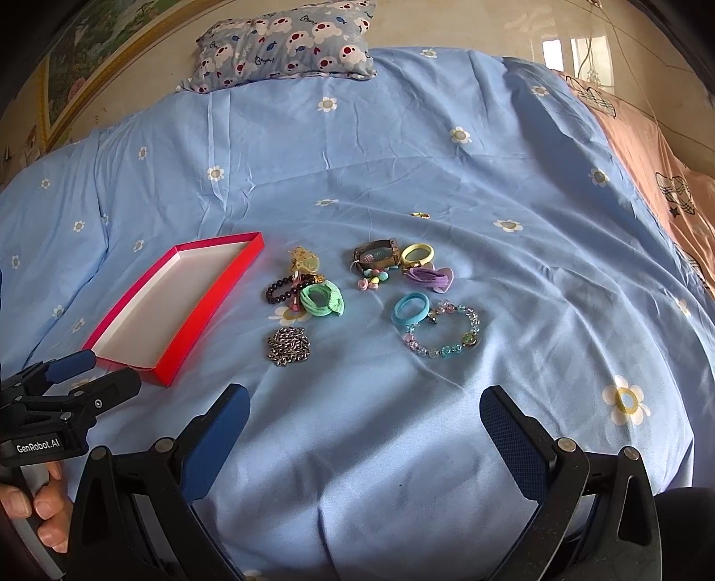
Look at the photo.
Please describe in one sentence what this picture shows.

Several bracelets and colourful bands lie beside an open red box with a pale interior on a blue, flower-patterned bed cover, with black gripper jaws in the foreground and a pillow at the back.

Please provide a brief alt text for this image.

Bracelets and bands beside a red box

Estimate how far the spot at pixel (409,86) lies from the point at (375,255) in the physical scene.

501 mm.

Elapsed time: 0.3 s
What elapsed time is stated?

0.3 s

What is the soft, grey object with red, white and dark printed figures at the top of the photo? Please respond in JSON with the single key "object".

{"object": "pillow"}

